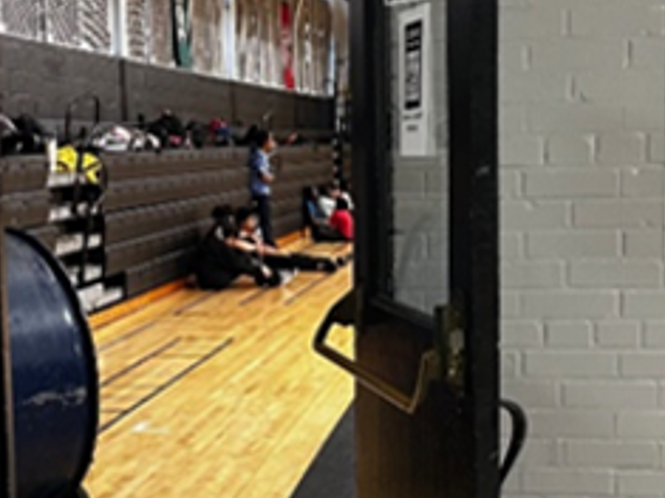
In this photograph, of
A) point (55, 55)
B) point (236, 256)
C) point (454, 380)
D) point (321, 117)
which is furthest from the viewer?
point (321, 117)

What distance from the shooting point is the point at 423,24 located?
257cm

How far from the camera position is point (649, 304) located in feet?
10.0

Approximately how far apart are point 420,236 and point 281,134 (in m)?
15.8

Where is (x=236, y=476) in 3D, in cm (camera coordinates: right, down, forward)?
(-41, 97, 574)

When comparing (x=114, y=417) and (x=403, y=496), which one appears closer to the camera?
(x=403, y=496)

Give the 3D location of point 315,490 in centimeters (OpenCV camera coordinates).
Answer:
(-7, 99, 553)

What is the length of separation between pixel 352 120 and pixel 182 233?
941cm

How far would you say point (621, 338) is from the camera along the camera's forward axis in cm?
306

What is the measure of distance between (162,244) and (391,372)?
913cm

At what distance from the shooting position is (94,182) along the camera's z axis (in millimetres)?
9544

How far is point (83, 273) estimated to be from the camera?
9691 mm

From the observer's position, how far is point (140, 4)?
12.1m

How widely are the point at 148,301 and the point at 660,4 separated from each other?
28.6 feet

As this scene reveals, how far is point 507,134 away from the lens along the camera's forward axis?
119 inches

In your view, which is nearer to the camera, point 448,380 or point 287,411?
point 448,380

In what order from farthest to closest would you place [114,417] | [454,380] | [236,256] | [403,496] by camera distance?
[236,256], [114,417], [403,496], [454,380]

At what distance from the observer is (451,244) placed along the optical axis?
7.53 ft

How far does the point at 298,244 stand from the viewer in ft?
54.3

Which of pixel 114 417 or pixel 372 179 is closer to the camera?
pixel 372 179

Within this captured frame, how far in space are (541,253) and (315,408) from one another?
4.13m

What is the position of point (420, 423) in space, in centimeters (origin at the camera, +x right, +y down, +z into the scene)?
(16, 32, 253)

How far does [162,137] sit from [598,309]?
9.02 m
